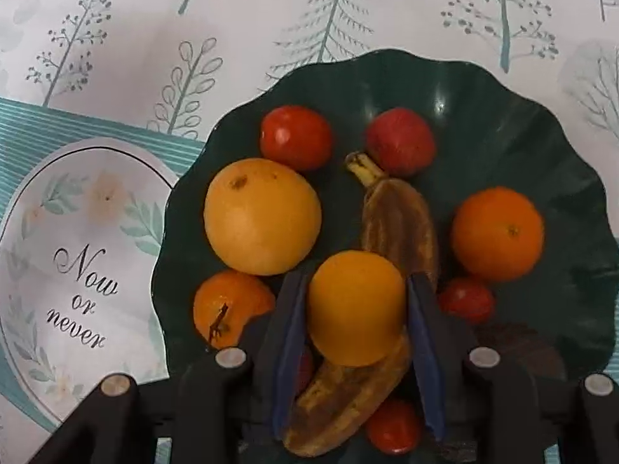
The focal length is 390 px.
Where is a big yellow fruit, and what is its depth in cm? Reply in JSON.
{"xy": [260, 214], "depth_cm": 15.3}
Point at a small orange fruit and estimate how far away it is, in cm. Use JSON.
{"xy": [497, 237], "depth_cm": 16.4}
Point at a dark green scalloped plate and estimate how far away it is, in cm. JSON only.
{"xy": [497, 136], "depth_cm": 19.9}
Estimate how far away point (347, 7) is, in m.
0.239
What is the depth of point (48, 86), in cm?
22.8
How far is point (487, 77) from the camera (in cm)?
19.7
